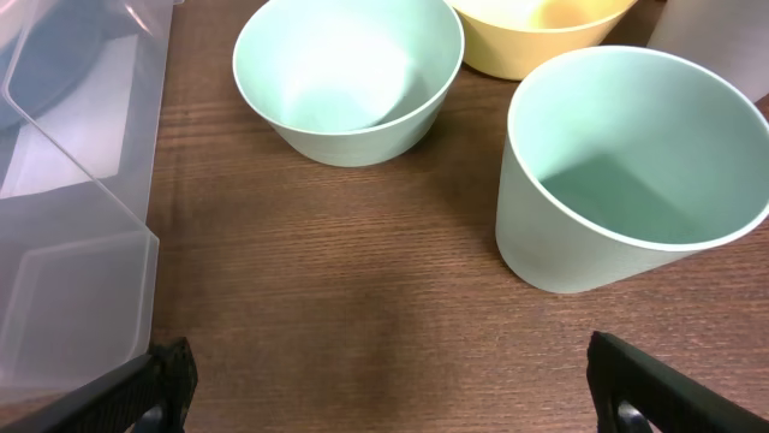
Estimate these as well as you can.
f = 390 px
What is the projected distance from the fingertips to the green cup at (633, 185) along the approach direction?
Depth-wise, along the approach, the green cup at (633, 185) lies in front of the fingers by 8.7 cm.
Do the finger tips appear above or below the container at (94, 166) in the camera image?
In the camera image, the finger tips are below the container at (94, 166).
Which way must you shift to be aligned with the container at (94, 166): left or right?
The lateral correction needed for the container at (94, 166) is to the left.
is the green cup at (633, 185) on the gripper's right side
Yes.
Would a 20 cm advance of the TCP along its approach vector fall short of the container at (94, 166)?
No.
